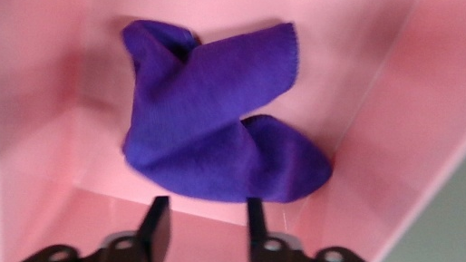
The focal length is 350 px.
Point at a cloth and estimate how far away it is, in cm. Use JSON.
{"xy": [212, 129], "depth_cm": 24.3}
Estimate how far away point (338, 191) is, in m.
0.285
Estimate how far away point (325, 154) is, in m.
0.307
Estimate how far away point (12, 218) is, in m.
0.234
